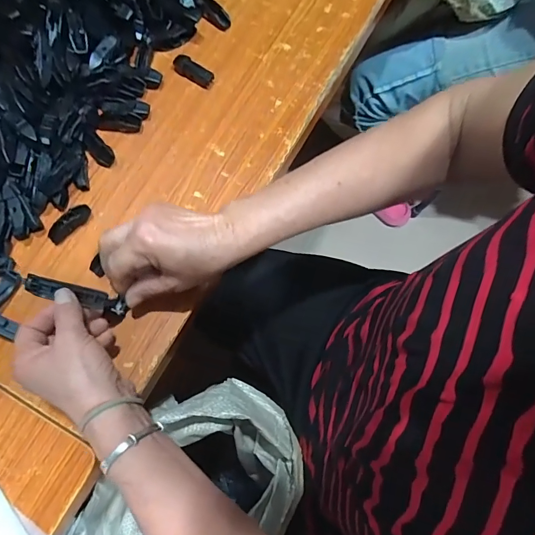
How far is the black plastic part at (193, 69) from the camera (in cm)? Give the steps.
Edges: (174, 58), (212, 85)
Physical span ~ 5.4 cm
Span in pixels = sqrt((212 - 174)**2 + (85 - 58)**2) = 47 px
Focal length ~ 390 px
Distance from the camera = focal length * physical span / span in pixels = 390 * 5.4 / 47 = 44.8 cm
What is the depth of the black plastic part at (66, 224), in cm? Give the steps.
Edges: (48, 239), (90, 207)
Physical span ~ 5.7 cm
Span in pixels = sqrt((90 - 48)**2 + (239 - 207)**2) = 53 px
Distance from the camera = focal length * physical span / span in pixels = 390 * 5.7 / 53 = 41.9 cm
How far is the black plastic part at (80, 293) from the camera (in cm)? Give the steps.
Edges: (23, 282), (110, 304)
Physical span ~ 8.1 cm
Span in pixels = sqrt((110 - 23)**2 + (304 - 282)**2) = 90 px
Distance from the camera = focal length * physical span / span in pixels = 390 * 8.1 / 90 = 35.1 cm
